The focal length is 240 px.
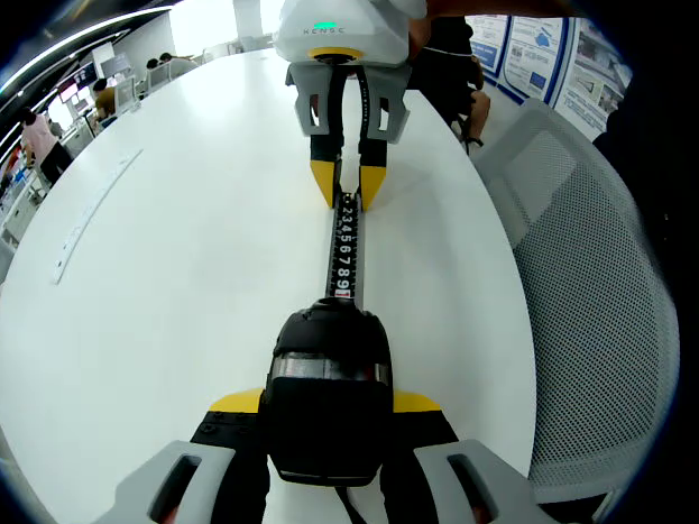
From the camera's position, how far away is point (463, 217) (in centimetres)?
23.5

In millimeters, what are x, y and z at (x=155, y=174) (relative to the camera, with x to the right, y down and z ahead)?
(-288, -138, 253)

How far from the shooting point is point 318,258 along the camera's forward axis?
192 millimetres

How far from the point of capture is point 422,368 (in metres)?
0.151

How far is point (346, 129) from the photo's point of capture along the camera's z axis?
0.314 meters

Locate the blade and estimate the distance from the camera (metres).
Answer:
(343, 244), 0.188 metres

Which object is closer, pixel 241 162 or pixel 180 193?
pixel 180 193

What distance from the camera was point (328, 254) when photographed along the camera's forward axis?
19.5 centimetres

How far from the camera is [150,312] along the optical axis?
5.95 inches

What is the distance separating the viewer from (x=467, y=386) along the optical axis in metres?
0.144

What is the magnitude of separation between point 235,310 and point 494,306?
21.5 centimetres

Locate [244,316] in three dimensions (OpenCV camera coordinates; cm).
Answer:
(-7.8, 4.0, 16.1)

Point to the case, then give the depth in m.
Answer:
(327, 391), 0.066 m

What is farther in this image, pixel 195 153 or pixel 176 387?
pixel 195 153

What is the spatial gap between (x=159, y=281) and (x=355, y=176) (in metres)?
0.226

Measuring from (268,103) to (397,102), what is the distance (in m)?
0.362

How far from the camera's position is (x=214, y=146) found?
0.936ft

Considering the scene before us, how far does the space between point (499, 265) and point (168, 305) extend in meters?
0.308

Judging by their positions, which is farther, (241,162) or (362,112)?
(241,162)
